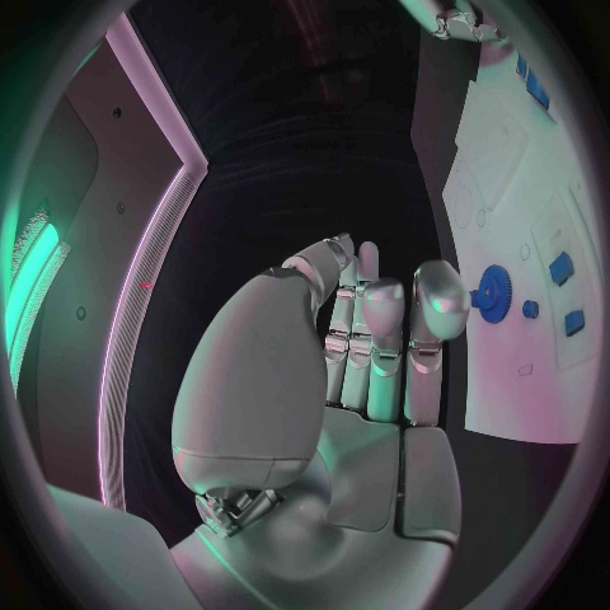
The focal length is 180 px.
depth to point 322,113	98.1 cm
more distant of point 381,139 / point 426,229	Point 381,139
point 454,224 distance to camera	25.7 cm
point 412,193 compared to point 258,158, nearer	Point 412,193
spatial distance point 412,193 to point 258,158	119.4 cm
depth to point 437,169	31.0 cm
